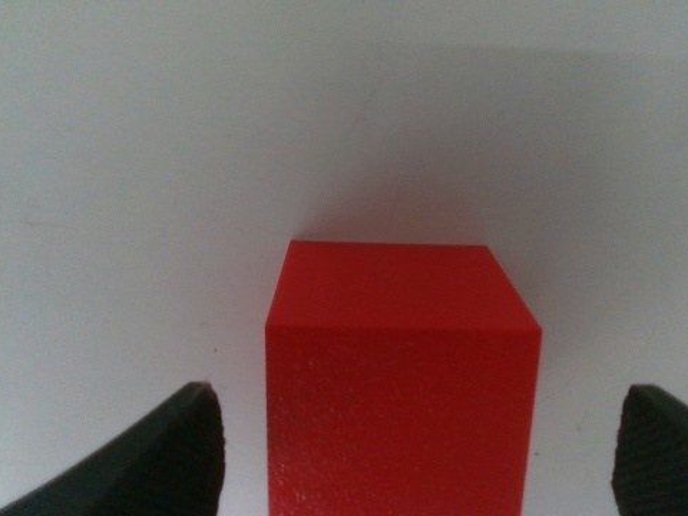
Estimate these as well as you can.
the red cube left/right from fingers: left: 0.3 centimetres
Vertical fingertip aim correction toward the red cube (wrist cam): up
range to the red cube: 11.2 centimetres
